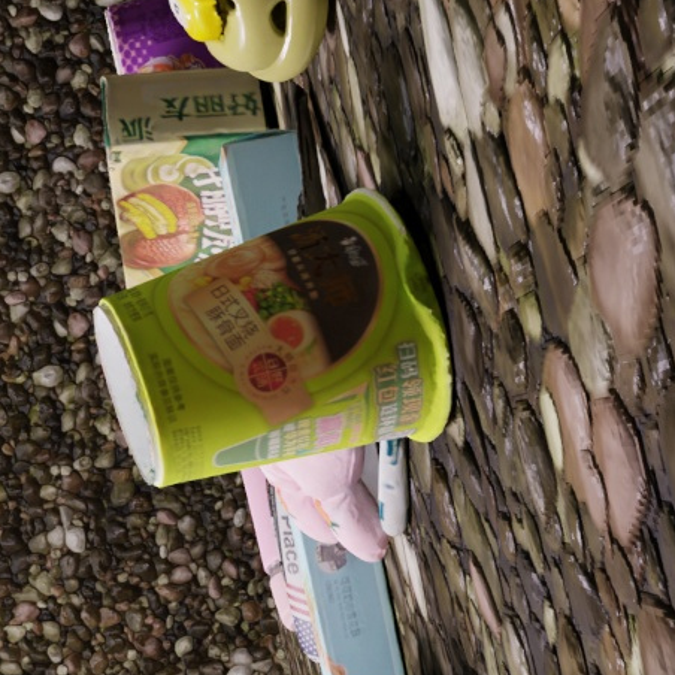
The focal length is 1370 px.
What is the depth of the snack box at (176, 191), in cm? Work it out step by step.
Endpoints: (130, 73), (130, 287)
Physical size ≈ 16.3 cm
Apparent size = 287 − 73 = 214 px
Distance from the camera = focal length × physical size / apparent size = 1370 × 16.3 / 214 = 104.4 cm
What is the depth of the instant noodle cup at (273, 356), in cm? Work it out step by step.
Endpoints: (116, 417), (436, 297)
Physical size ≈ 14.1 cm
Apparent size = √((436 − 116)² + (417 − 297)²) = 342 px
Distance from the camera = focal length × physical size / apparent size = 1370 × 14.1 / 342 = 56.5 cm
